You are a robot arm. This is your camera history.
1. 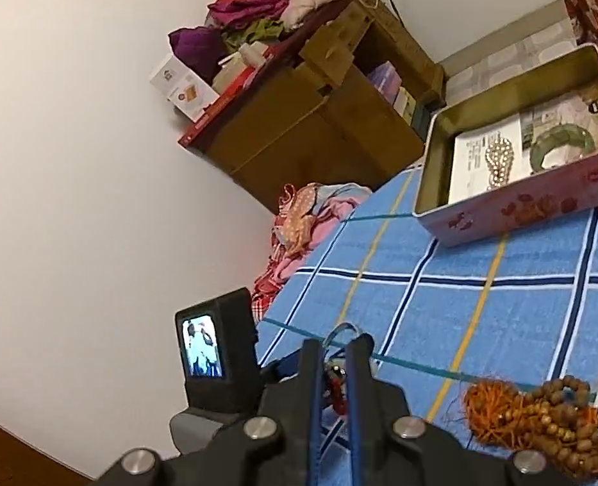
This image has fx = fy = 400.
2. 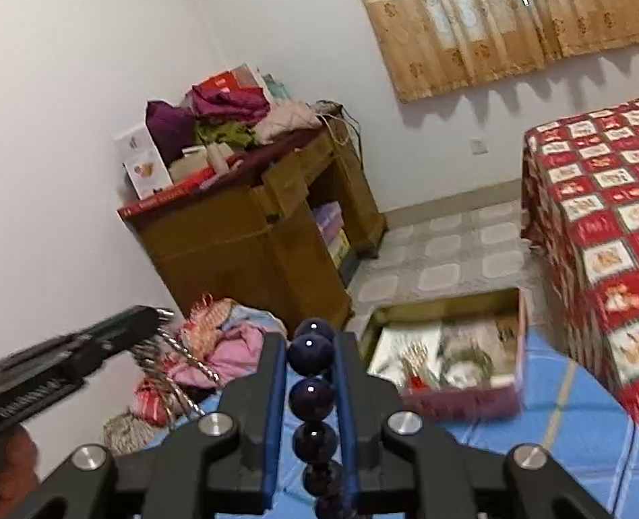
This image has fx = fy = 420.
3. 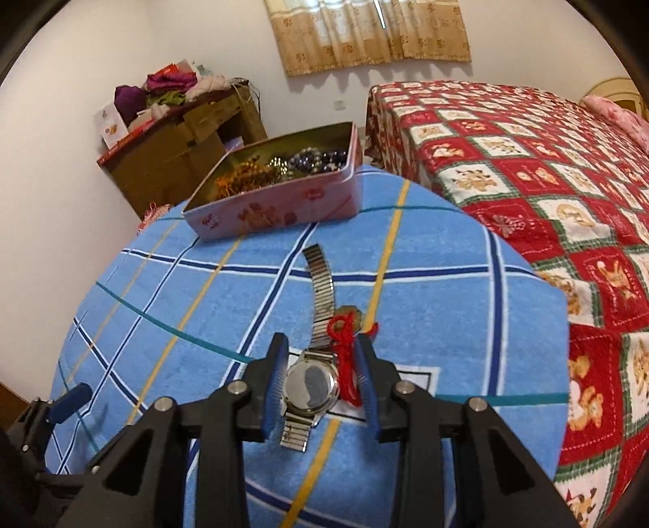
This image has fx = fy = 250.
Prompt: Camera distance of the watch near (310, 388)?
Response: The watch near (310, 388) sits about 13.1 cm away.

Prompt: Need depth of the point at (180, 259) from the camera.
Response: Its depth is about 26.9 cm.

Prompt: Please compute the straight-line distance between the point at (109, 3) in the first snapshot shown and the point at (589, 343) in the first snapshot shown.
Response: My estimate is 194.0 cm.

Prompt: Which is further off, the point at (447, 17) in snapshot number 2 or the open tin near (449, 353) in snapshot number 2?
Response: It would be the point at (447, 17) in snapshot number 2.

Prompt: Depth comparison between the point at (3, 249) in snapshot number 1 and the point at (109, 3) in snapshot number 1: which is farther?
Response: Probably the point at (109, 3) in snapshot number 1.

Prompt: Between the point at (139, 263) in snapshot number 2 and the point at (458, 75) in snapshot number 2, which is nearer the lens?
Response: The point at (139, 263) in snapshot number 2 is the nearer one.

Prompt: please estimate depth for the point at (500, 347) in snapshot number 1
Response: Somewhere near 23.3 cm.

